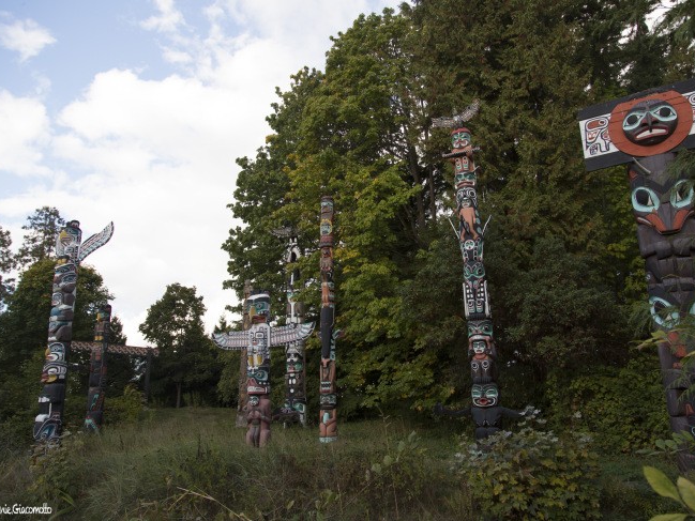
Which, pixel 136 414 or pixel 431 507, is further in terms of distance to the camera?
pixel 136 414

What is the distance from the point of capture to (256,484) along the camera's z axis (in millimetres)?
5793

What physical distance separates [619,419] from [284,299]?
10.1 meters

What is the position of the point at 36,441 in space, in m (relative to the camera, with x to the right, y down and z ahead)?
(-5.97, 3.48, 10.35)

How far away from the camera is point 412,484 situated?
5.65m

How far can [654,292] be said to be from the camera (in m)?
7.72

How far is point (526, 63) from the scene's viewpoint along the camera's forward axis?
13.7 metres

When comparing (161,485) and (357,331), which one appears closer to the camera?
(161,485)

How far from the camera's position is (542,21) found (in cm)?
1440

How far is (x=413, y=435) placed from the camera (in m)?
5.47

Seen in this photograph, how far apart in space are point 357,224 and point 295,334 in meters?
4.84

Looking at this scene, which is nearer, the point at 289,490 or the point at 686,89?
the point at 289,490

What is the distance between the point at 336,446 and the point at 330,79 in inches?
514

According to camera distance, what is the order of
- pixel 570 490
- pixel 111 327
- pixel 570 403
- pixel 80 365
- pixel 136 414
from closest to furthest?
1. pixel 570 490
2. pixel 570 403
3. pixel 136 414
4. pixel 80 365
5. pixel 111 327

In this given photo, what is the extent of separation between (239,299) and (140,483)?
42.3 feet

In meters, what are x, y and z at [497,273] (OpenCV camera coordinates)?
(3.28, 0.28, 11.50)

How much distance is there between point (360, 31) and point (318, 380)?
38.2 feet

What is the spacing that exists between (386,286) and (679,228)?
782 cm

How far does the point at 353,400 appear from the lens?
1519cm

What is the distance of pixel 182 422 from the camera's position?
1668 centimetres

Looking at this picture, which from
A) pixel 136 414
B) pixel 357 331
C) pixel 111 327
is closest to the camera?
pixel 357 331

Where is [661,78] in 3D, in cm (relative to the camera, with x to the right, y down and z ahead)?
(868, -503, 1443)

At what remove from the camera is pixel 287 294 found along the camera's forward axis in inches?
605
